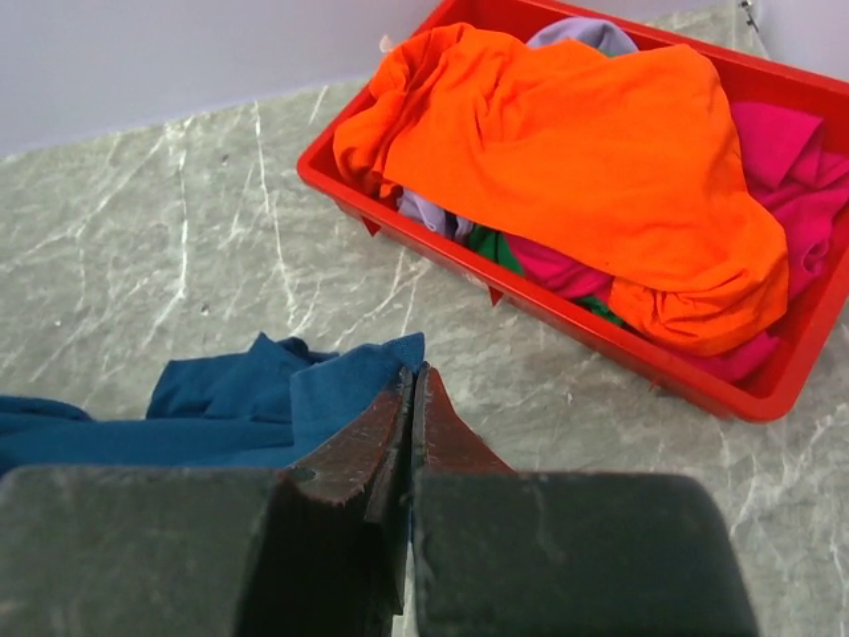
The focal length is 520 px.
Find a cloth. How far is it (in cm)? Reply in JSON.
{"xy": [650, 182], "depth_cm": 38.2}
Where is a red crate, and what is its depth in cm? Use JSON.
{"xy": [764, 397], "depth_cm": 32.6}
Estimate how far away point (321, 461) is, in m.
0.082
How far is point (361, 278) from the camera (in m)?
0.508
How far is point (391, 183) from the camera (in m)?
0.479
